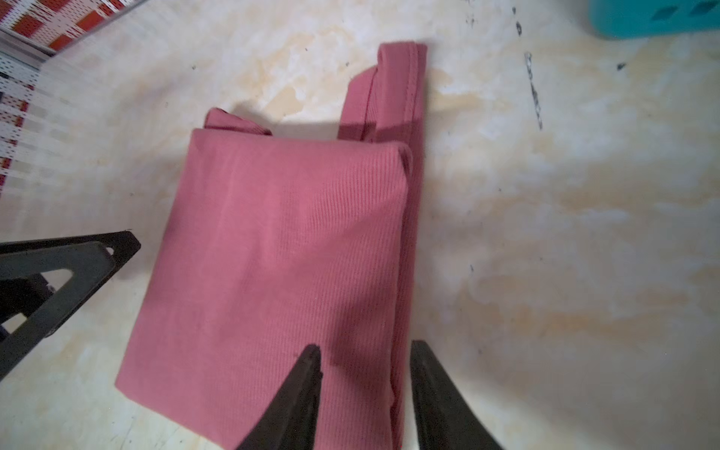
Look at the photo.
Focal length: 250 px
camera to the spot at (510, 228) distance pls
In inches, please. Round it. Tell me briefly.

The spot at (510, 228) is at a depth of 5 inches.

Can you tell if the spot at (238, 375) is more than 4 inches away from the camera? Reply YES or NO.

YES

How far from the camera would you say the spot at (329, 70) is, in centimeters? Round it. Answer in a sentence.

In this image, the depth of the spot at (329, 70) is roughly 19 centimeters.

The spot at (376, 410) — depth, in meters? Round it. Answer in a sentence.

The distance from the camera to the spot at (376, 410) is 0.11 meters.

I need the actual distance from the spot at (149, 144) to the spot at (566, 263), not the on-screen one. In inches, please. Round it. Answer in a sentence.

The segment joining the spot at (149, 144) and the spot at (566, 263) has a length of 14 inches.

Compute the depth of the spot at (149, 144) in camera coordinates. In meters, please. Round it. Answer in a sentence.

The range from the camera to the spot at (149, 144) is 0.27 meters.

